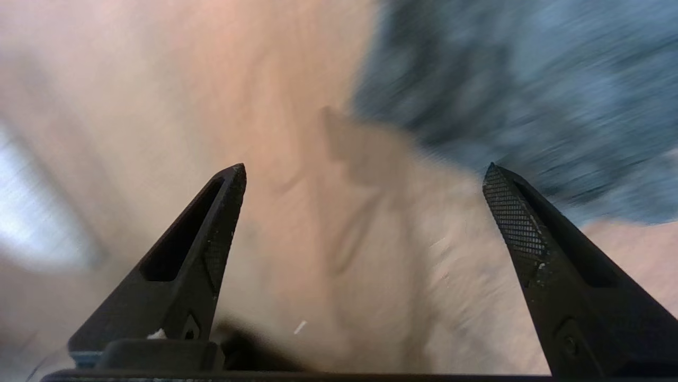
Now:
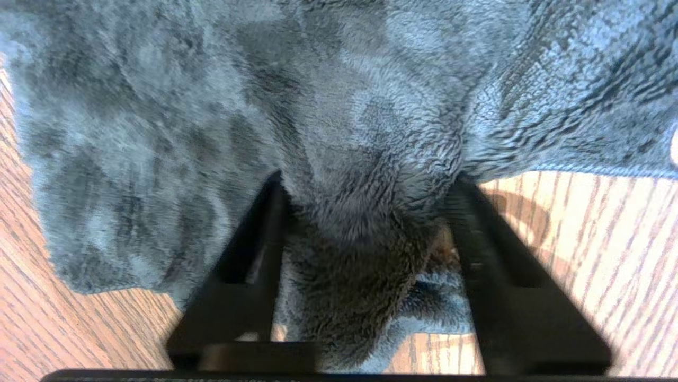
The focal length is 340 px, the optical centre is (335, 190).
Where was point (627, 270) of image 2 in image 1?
out of view
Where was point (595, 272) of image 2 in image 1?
out of view
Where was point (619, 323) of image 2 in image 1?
out of view
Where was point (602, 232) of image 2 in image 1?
out of view
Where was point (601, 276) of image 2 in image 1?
out of view
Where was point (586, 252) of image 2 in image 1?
out of view
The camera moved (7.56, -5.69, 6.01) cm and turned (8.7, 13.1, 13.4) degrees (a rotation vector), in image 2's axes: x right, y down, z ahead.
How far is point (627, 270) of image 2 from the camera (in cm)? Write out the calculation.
Same point in image 1: out of view, so can't triangulate
Estimated depth ≈ 15.0 cm
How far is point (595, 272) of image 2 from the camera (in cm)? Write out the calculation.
Same point in image 1: out of view, so can't triangulate
Estimated depth ≈ 15.1 cm
